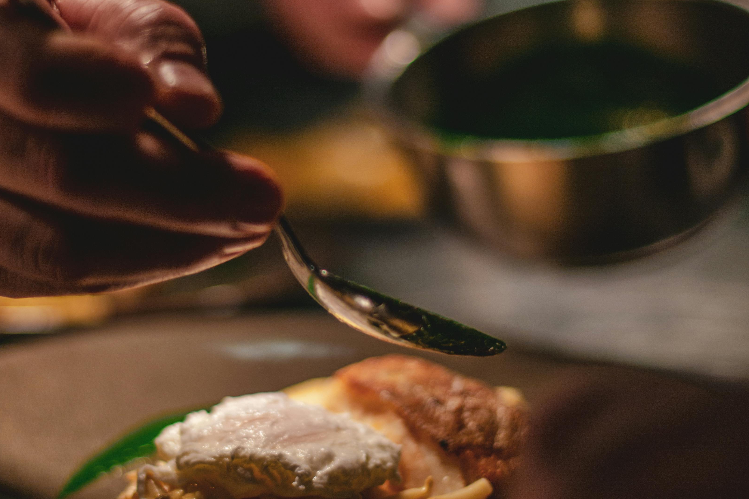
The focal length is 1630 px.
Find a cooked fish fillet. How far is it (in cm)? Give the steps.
Pixel: (428, 416)
Edge pixels: (288, 389), (519, 451)
Size in the image = sqrt((519 - 288)^2 + (451 - 389)^2) = 239 px
Real size ≈ 7.9 cm
Distance = focal length * real size / size in the image = 1630 * 7.9 / 239 = 53.9 cm
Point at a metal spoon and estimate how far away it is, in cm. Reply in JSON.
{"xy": [298, 261], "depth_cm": 48.9}
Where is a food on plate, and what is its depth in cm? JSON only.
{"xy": [318, 477], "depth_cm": 49.2}
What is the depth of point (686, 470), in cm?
40.7
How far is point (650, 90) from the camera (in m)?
0.67
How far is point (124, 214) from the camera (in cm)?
42.2
